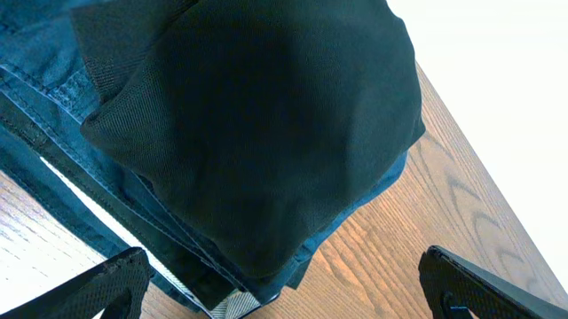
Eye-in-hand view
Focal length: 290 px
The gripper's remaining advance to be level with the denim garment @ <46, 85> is 6.4 centimeters.
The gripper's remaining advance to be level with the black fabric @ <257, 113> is 8.8 centimeters.
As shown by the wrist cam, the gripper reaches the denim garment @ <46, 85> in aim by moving up.
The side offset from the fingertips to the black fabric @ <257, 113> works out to 1.6 centimeters left.
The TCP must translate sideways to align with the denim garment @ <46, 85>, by 11.2 centimeters left.
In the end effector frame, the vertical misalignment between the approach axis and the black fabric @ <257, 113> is 2.4 centimeters up.
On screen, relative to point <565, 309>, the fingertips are higher.
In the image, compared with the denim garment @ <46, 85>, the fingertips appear lower.
